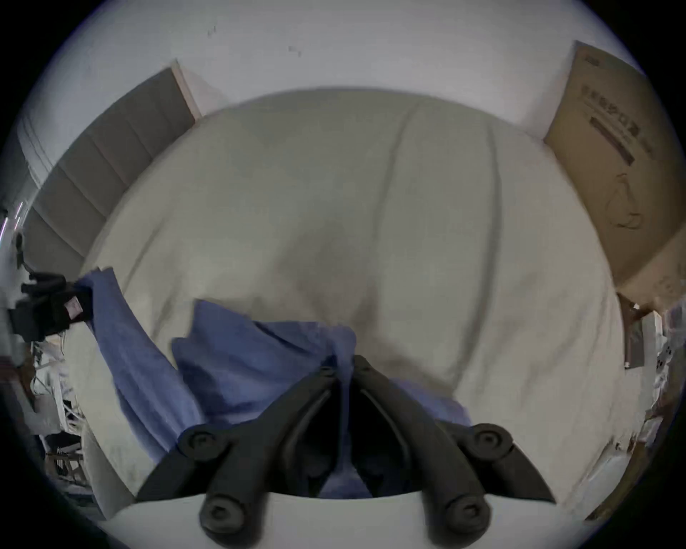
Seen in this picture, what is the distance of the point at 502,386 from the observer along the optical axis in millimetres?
132

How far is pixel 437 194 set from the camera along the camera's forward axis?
233 mm

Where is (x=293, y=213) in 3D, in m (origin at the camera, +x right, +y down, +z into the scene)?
(-0.061, -0.075, 0.237)

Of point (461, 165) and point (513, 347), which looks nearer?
point (513, 347)

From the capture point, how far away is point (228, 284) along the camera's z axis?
20.4cm

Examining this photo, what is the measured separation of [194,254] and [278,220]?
13.0 cm

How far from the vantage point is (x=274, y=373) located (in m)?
0.157

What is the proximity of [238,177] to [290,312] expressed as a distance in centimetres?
26.0

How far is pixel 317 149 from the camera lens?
29.9 centimetres

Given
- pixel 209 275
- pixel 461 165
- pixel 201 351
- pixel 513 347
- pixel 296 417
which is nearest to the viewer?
pixel 296 417

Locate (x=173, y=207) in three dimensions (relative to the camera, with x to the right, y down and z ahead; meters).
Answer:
(-0.328, -0.130, 0.289)

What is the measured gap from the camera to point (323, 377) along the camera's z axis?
86 millimetres

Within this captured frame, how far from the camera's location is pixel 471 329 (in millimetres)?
161

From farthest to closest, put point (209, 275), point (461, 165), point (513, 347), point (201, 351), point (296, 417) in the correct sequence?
point (461, 165), point (209, 275), point (201, 351), point (513, 347), point (296, 417)

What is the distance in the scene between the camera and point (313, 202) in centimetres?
24.3

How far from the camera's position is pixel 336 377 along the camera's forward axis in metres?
0.087

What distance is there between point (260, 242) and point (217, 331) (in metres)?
0.112

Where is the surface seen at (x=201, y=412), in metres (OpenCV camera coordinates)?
(-0.143, 0.139, 0.140)

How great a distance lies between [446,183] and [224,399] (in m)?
0.370

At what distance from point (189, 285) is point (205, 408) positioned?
148 millimetres

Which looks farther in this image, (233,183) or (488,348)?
(233,183)

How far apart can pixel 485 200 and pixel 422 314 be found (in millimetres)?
194
